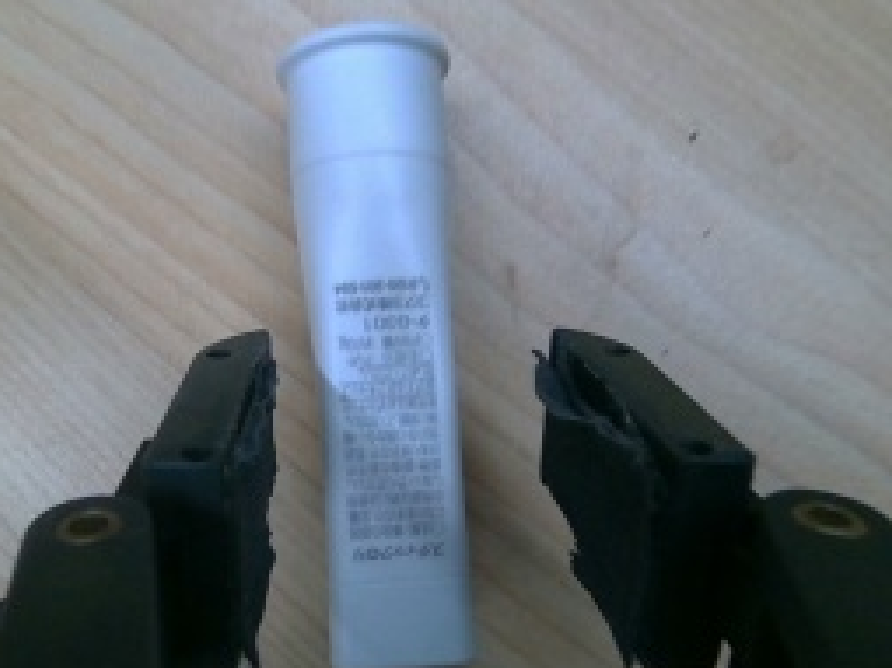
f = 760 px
Not the length, the width: how wide is the silvery-white tube? Tell me briefly. -> The silvery-white tube: about 0.7 inches.
What is the length of the silvery-white tube at its widest or tallest, whichever is longer? Tell me briefly. -> Roughly 3.4 inches.
